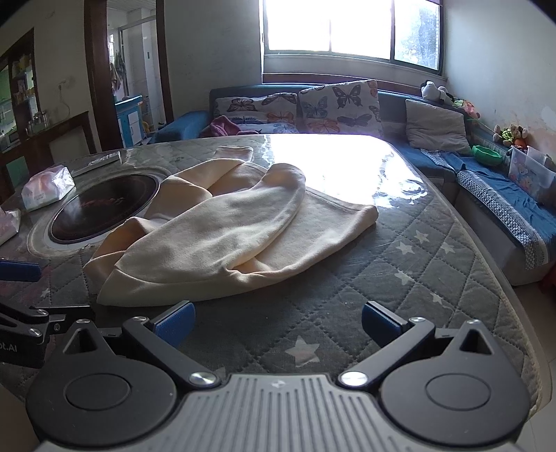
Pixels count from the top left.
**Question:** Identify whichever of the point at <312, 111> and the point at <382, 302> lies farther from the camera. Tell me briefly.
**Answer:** The point at <312, 111> is the more distant one.

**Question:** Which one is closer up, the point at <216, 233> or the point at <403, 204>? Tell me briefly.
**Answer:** the point at <216, 233>

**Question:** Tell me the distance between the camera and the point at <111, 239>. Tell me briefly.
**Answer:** It's about 0.243 metres away.

